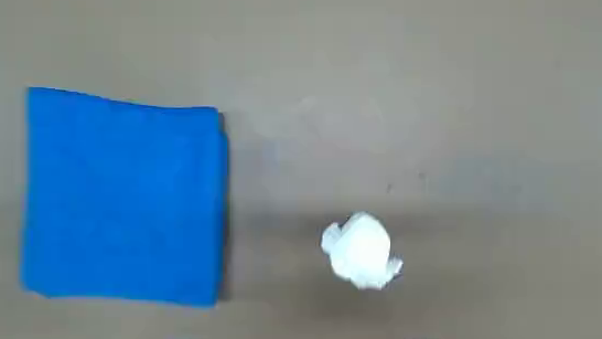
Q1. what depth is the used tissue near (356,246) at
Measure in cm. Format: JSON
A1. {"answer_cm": 41.7}

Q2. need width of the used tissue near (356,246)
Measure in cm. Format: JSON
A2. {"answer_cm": 6.2}

